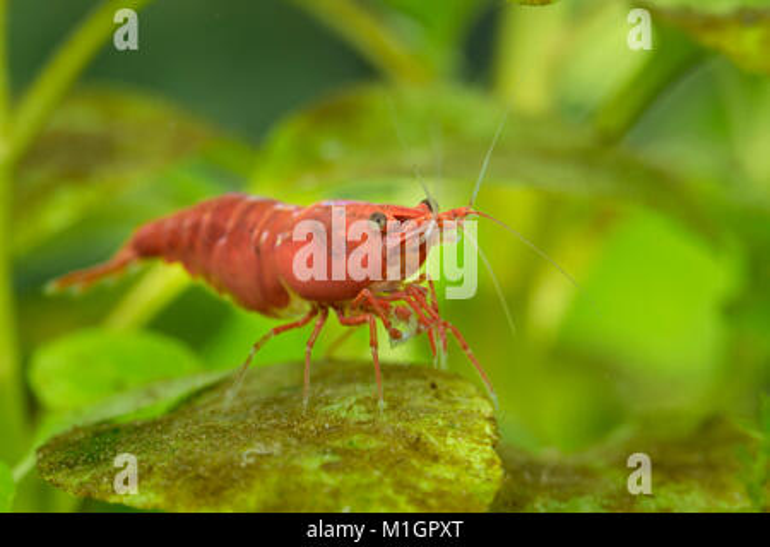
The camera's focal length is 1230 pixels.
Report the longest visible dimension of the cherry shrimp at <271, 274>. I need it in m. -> 0.029
